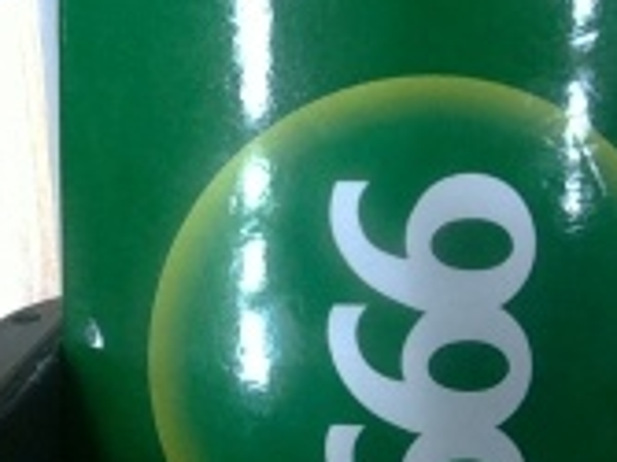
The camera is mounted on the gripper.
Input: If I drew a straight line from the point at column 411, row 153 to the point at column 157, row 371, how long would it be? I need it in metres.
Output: 0.032 m
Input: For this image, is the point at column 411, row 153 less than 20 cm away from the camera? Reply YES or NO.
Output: YES
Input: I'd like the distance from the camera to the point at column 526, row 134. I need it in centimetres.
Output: 7.2 cm
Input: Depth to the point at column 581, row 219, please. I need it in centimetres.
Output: 7.3 cm
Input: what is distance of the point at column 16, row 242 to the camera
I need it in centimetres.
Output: 24.5 cm
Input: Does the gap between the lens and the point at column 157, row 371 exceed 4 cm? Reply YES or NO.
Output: YES
